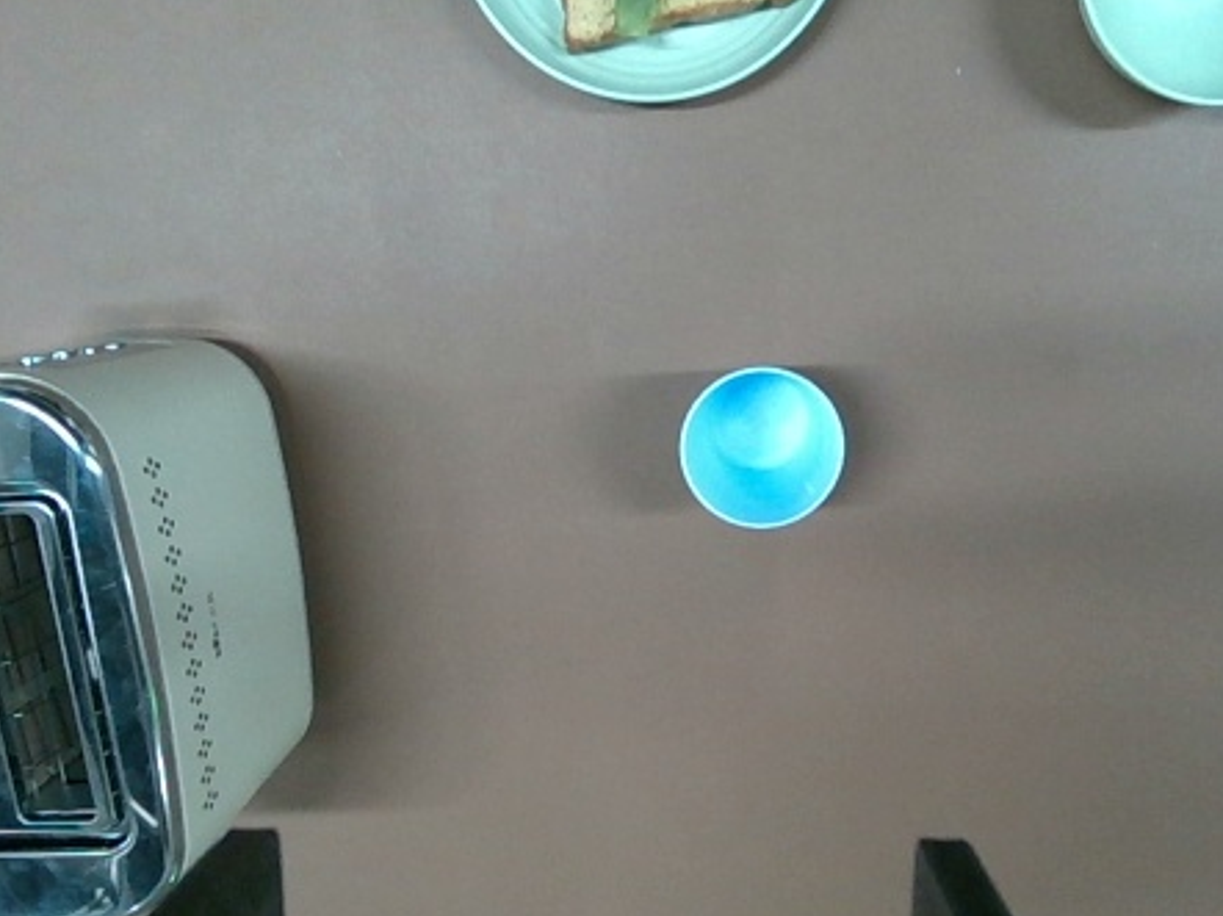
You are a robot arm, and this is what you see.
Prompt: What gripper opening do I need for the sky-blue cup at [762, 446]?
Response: 8.1 centimetres.

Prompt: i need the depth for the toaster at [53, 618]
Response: 46.1 centimetres.

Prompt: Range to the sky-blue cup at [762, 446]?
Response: 58.5 centimetres.

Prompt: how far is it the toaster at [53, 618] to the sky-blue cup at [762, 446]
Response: 34.9 centimetres.

